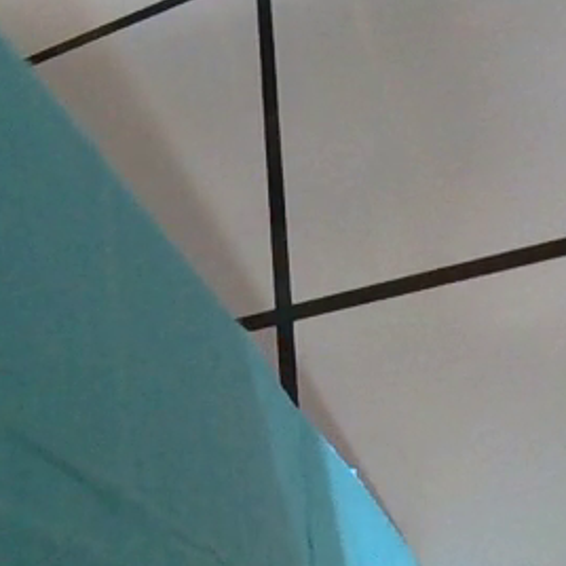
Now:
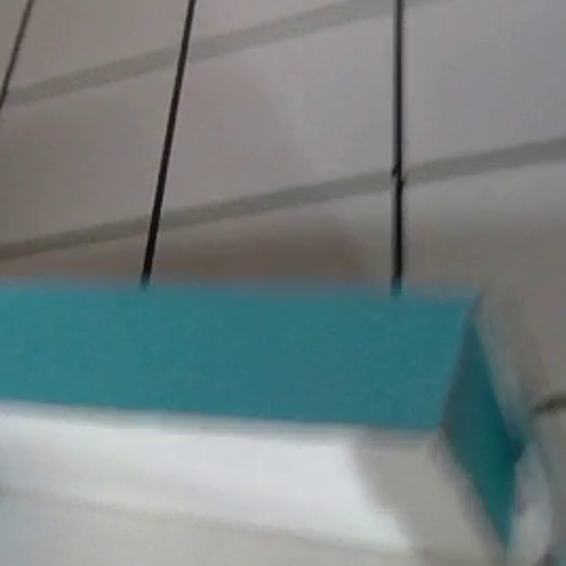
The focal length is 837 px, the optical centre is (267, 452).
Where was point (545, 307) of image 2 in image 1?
[478, 116]
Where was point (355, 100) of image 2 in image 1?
out of view
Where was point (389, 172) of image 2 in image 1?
out of view
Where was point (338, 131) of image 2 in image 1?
out of view
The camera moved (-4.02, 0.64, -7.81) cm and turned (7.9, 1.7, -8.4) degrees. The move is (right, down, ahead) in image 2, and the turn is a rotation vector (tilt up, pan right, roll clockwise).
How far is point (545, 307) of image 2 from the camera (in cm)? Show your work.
Same point in image 1: (478, 116)
Lens distortion: small
Corrected for the turn = (478, 116) rotated by (-7.9, -1.7, 8.4) degrees = (480, 276)
Disparity in x = 480 − 545 = -65 px
Pixels from centre = 480 − 267 = 213 px
Depth = (focal length × move right − pixels from centre × move ahead) ÷ disparity = (837 × (-4.02) − 213 × (-7.81)) ÷ (-65) = (-3364.74 − (-1663.53)) ÷ (-65) = -1701.21 ÷ (-65) = 26.2 cm
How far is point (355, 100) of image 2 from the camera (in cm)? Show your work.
Same point in image 1: out of view, so can't triangulate
Depth by eye ≈ 33.1 cm
